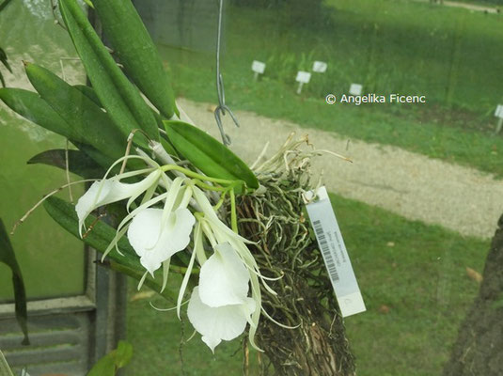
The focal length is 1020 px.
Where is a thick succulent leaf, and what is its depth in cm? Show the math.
Location: (78, 112)
Edges: (25, 64), (122, 154)
Size in the image = √((122 - 25)² + (154 - 64)²) = 132 px
Actual size ≈ 12.5 cm
Depth = focal length · actual size / size in the image = 1020 · 12.5 / 132 = 96.6 cm
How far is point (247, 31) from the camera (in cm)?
106.3
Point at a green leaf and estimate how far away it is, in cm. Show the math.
Location: (102, 242)
Edges: (47, 198), (175, 299)
Size in the image = √((175 - 47)² + (299 - 198)²) = 163 px
Actual size ≈ 15.6 cm
Depth = focal length · actual size / size in the image = 1020 · 15.6 / 163 = 97.6 cm
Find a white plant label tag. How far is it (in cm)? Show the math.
Location: (334, 252)
Edges: (312, 191), (354, 314)
Size in the image = √((354 - 312)² + (314 - 191)²) = 130 px
Actual size ≈ 13.1 cm
Depth = focal length · actual size / size in the image = 1020 · 13.1 / 130 = 102.8 cm
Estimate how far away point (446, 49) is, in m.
1.044
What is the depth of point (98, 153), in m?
0.988
